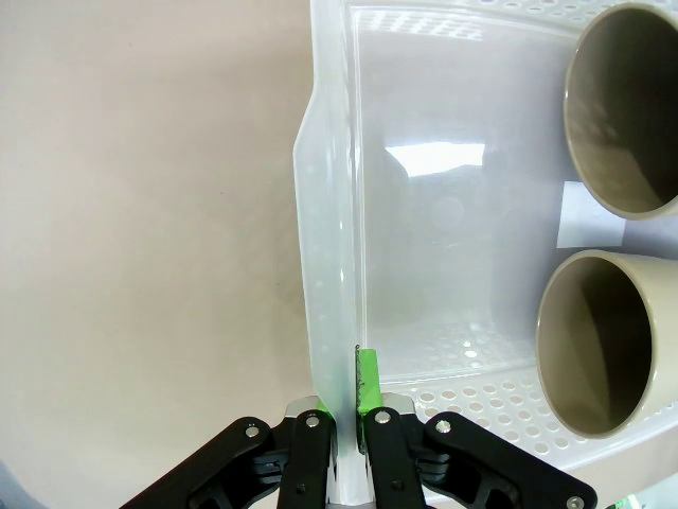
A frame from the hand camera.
Range to the spot at column 408, row 259 (inches)? Use a full sentence. Seen from the camera, the spot at column 408, row 259 lies at a depth of 7.3 inches.
closer one? the spot at column 246, row 138 / the spot at column 659, row 387
Use a full sentence. In the comparison between the spot at column 246, row 138 and the spot at column 659, row 387, the closer to the camera is the spot at column 659, row 387.
what's the real distance the spot at column 325, row 441 to the spot at column 659, row 387
I need it in inches. Use a full sentence. In the real scene, the spot at column 325, row 441 and the spot at column 659, row 387 are separated by 5.2 inches, point to point.
Range to the spot at column 67, row 53 (inches)? Use a full sentence. The camera sees the spot at column 67, row 53 at a depth of 5.7 inches.
depth from camera for the spot at column 325, row 441
I need it in inches. Use a full sentence. Relative to the camera, the spot at column 325, row 441 sits at a depth of 3.5 inches.
How far does the spot at column 67, row 53 sit from the spot at column 408, row 259 (inches)? Use a full sentence. The direct distance between the spot at column 408, row 259 and the spot at column 67, row 53 works out to 8.3 inches.
Can you estimate how far the spot at column 416, row 67 is from the spot at column 246, row 138 (inches)? Use a full sentence. Going straight from the spot at column 246, row 138 to the spot at column 416, row 67 covers 3.3 inches.
At what distance from the camera does the spot at column 416, row 67 appear (inches)? Use a full sentence. The camera depth at the spot at column 416, row 67 is 6.0 inches.
